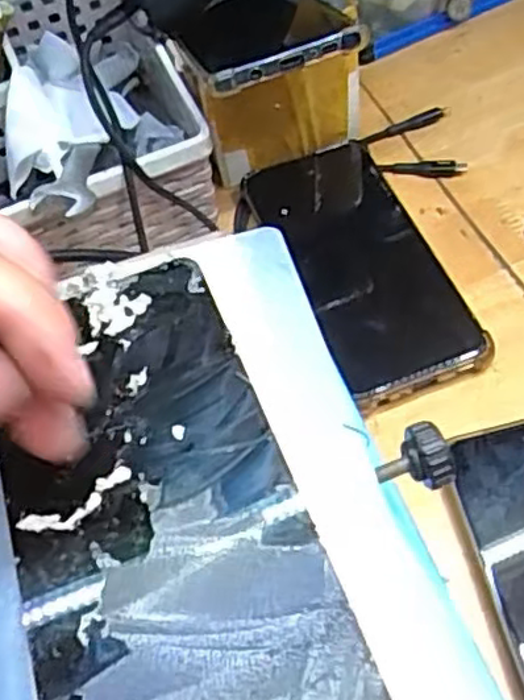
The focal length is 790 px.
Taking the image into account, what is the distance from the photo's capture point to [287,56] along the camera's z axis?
0.339m

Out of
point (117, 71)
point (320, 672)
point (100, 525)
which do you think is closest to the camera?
point (320, 672)

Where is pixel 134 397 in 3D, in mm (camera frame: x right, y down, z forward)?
(-36, 13, 233)

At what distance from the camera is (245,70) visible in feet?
1.127

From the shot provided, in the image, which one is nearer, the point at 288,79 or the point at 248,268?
the point at 248,268

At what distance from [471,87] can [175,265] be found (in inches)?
11.86

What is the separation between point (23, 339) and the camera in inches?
7.05

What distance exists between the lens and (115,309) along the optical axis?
24.8 centimetres

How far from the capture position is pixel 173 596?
0.654 ft

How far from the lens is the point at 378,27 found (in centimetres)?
50.3

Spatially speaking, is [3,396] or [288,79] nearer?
[3,396]

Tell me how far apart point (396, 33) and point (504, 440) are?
29.3 centimetres

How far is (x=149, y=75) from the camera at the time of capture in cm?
45.8

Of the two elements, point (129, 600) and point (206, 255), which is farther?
point (206, 255)

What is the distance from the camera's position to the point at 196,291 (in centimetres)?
25.2

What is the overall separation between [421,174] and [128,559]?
0.308 meters

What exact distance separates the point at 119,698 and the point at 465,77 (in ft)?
1.363

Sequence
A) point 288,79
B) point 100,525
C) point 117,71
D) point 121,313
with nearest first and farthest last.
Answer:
point 100,525 < point 121,313 < point 288,79 < point 117,71

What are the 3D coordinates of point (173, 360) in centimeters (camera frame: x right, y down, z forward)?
(-2.6, 0.3, 23.7)

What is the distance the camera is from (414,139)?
46.3 cm

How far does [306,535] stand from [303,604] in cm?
1.6

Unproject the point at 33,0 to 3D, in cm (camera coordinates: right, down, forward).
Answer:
(-12.9, -19.6, 43.0)

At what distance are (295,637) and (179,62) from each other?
0.973 ft
